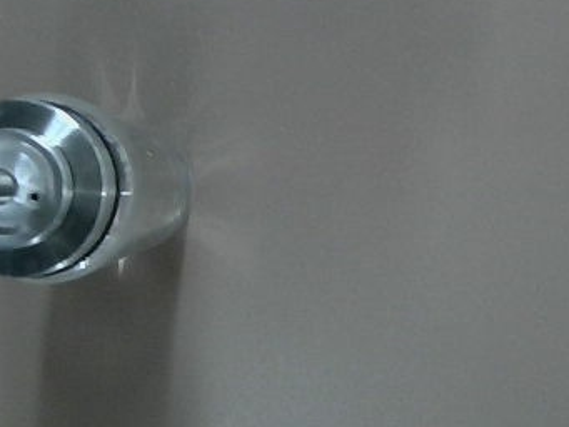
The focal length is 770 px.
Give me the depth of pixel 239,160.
380 millimetres
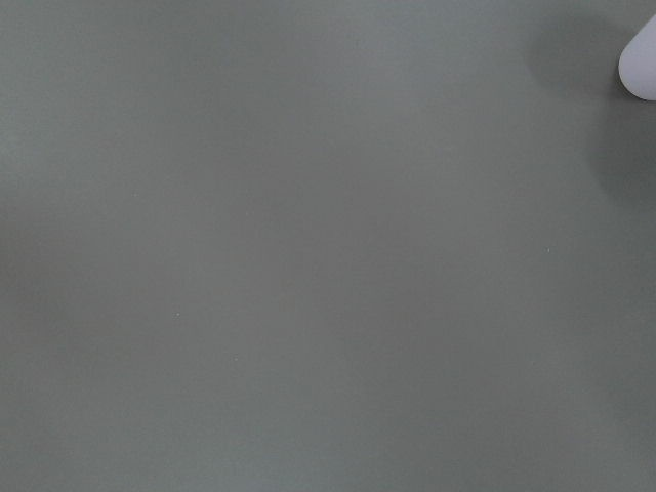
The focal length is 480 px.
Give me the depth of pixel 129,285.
418 millimetres
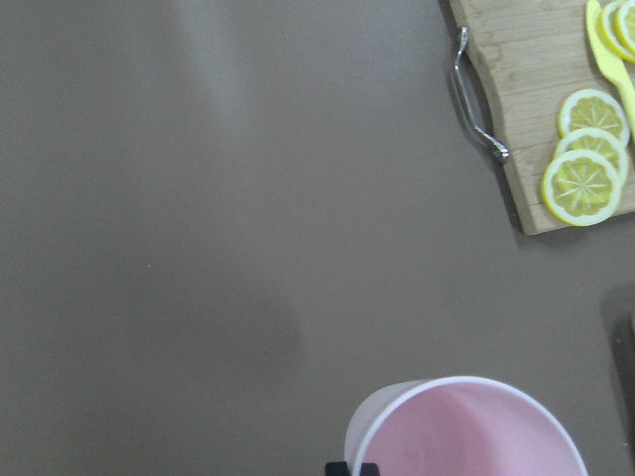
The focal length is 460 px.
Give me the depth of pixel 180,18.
365 millimetres
